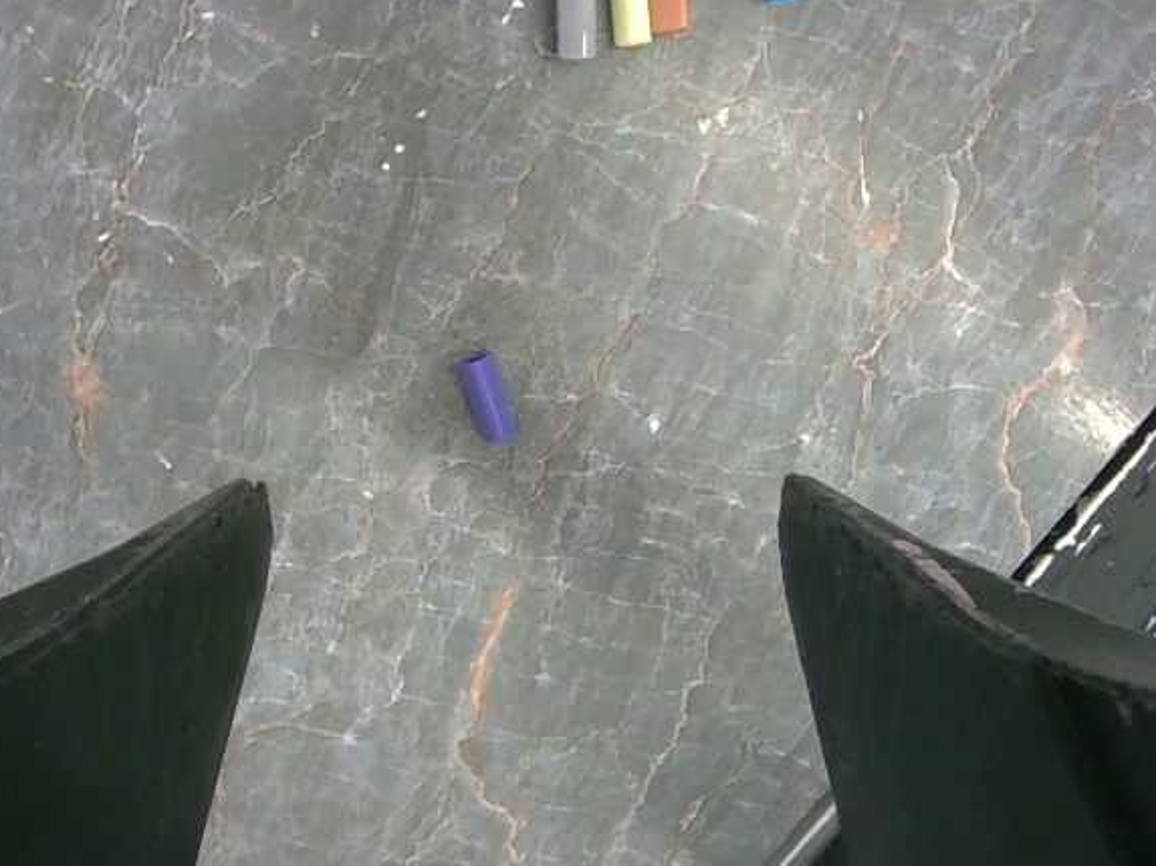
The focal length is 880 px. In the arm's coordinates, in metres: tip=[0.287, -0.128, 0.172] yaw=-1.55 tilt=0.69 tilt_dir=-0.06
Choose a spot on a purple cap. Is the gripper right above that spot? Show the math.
Purple cap: pixel (479, 370)
Spot straight below the gripper: (495, 349)
Gap right in the image ≈ -0.006 m
Gap up in the image ≈ -0.006 m
Image right, in the arm's axes = (cos(yaw), sin(yaw)) = (cos(-1.55), sin(-1.55)) = (0.021, -1.000)
Image up, in the arm's axes = (-sin(yaw), cos(yaw)) = (1.000, 0.021)
Move = gap right × image right + gap up × image up = -0.006 × (0.021, -1.000) + (-0.006) × (1.000, 0.021) = (-0.006, 0.006) m
Target = tip + move = (0.287, -0.128) + (-0.006, 0.006) = (0.281, -0.122) m
Distance to move = √((-0.006)² + 0.006²) = 0.008 m
Lined up (within 0.02 m)? 0.008 < 0.02, so yes
